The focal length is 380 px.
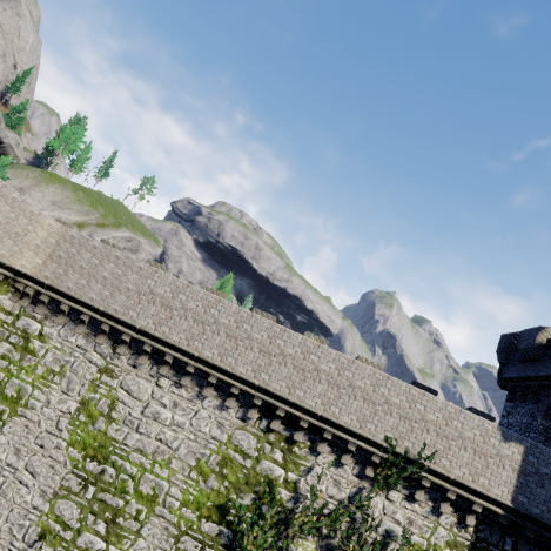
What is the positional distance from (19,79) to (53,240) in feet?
244

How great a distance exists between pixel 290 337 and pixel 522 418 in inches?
553

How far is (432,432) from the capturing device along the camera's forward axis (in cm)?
1451

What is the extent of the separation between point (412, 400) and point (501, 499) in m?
4.55

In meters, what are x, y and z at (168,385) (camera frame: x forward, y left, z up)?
(15.10, 4.41, -4.55)

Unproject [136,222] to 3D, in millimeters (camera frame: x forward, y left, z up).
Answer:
(66625, 24897, 9283)

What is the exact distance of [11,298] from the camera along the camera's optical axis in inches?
617

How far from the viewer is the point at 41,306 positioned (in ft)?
51.5

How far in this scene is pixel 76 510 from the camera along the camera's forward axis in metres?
13.6

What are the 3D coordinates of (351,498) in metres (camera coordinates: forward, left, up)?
(14.16, -2.88, -8.54)

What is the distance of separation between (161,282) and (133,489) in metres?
8.10

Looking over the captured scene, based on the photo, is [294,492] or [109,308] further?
[109,308]

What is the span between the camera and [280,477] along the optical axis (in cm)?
1427

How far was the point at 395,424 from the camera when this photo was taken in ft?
47.7

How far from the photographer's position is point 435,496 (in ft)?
47.0

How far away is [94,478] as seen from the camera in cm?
1398

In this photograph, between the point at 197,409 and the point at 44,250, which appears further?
the point at 44,250

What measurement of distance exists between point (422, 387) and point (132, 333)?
14294 millimetres

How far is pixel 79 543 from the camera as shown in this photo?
43.7 feet

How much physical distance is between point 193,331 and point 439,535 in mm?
12116

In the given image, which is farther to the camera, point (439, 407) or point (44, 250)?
point (44, 250)
